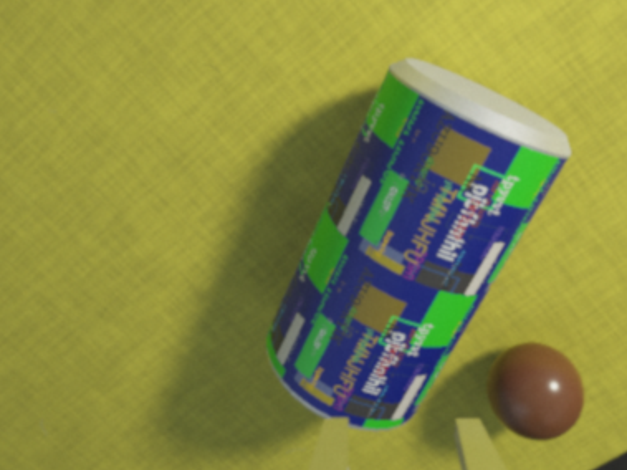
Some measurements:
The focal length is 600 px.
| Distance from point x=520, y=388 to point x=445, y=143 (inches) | 4.7 inches |
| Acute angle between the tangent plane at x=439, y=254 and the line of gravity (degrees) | 86 degrees |
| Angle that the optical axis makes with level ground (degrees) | 65 degrees |
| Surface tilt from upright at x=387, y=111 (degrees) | 27 degrees |
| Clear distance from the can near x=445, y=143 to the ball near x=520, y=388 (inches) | 1.2 inches |
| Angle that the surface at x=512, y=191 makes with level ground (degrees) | 24 degrees |
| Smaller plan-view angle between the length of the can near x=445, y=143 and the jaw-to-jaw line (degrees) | 66 degrees |
